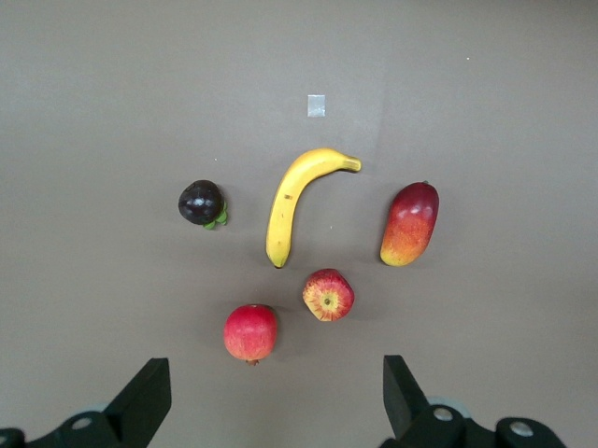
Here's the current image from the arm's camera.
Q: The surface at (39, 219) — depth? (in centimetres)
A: Approximately 54.6 cm
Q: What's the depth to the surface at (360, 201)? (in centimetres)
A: Approximately 52.3 cm
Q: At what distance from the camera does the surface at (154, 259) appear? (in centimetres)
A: Approximately 54.8 cm
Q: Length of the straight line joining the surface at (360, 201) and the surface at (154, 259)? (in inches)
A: Approximately 12.6 in
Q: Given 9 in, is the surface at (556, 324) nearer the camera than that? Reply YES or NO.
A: NO
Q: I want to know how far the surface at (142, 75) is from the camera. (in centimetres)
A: Approximately 50.9 cm
